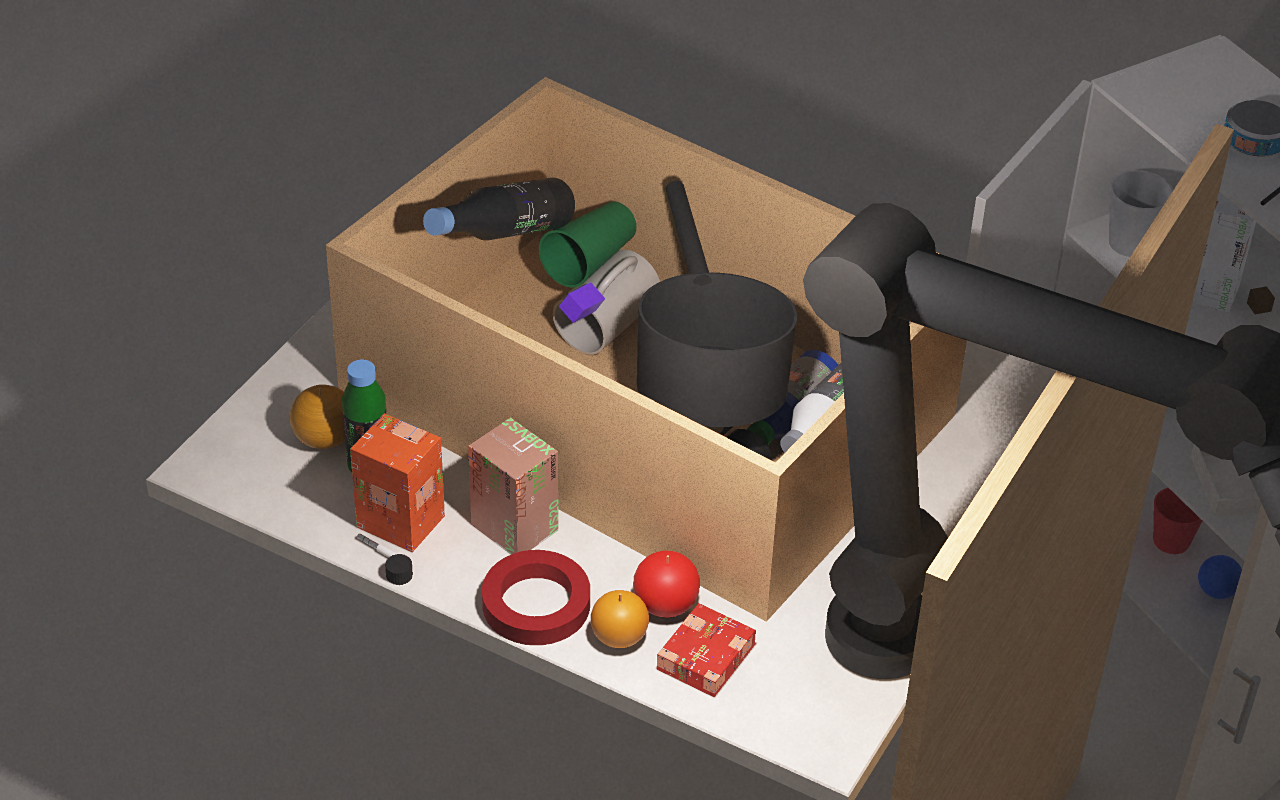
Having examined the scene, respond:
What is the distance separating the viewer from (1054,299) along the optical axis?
2175 mm

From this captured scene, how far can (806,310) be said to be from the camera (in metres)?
2.791

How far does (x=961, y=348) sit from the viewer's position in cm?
267.6

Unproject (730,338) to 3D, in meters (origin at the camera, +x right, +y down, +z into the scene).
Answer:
(0.101, -0.069, 2.635)

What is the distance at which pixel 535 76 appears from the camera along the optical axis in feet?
14.861

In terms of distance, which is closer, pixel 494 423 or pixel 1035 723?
pixel 494 423

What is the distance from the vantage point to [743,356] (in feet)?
8.084

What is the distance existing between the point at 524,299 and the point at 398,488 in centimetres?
44.2

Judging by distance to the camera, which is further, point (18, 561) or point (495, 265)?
point (18, 561)

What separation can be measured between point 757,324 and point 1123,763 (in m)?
1.104

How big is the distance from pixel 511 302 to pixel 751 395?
0.488m

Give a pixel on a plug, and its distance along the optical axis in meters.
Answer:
(377, 546), 2.575 meters

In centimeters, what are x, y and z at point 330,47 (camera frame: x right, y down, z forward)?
(-60.0, -68.3, 458.4)

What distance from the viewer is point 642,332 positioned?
8.238ft

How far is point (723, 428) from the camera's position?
8.537ft

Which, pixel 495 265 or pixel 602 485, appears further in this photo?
pixel 495 265

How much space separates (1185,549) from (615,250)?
125.9 centimetres

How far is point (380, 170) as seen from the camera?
4.306 meters
